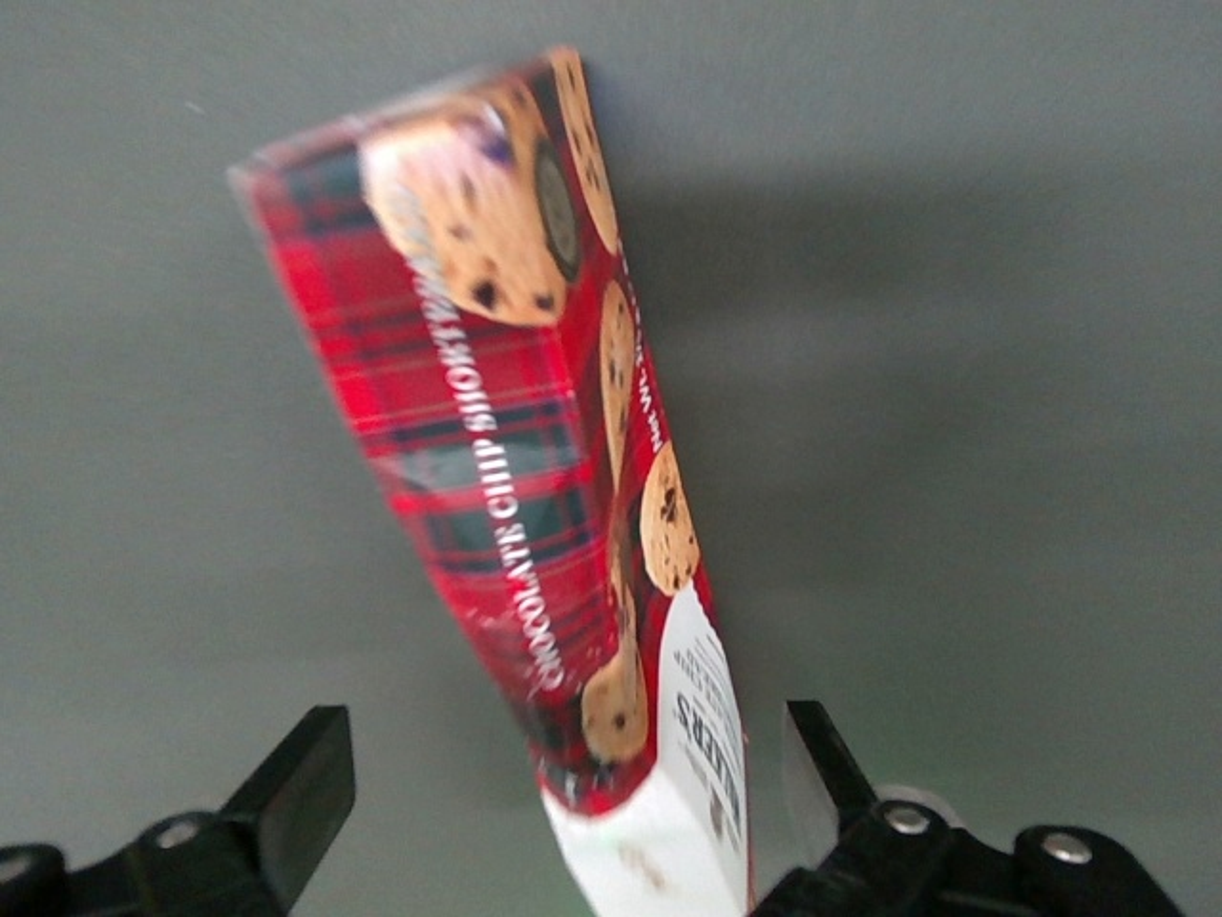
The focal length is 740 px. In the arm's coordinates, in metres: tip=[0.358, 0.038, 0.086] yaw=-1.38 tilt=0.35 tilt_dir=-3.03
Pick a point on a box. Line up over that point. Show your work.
Box: pixel (440, 228)
Where the gripper would land: (561, 705)
Gap right in the picture ≈ -0.010 m
Gap up in the picture ≈ 0.107 m
Picture right, in the arm's axes = (cos(yaw), sin(yaw)) = (cos(-1.38), sin(-1.38)) = (0.190, -0.982)
Picture up, in the arm's axes = (-sin(yaw), cos(yaw)) = (0.982, 0.190)
Move = gap right × picture right + gap up × picture up = -0.010 × (0.190, -0.982) + 0.107 × (0.982, 0.190) = (0.103, 0.030) m
New position = tip + move = (0.358, 0.038) + (0.103, 0.030) = (0.461, 0.068) m
Length of the move = √(0.103² + 0.030²) = 0.107 m
Lined up before the move (within 0.02 m)? 0.107 ≥ 0.02, so no
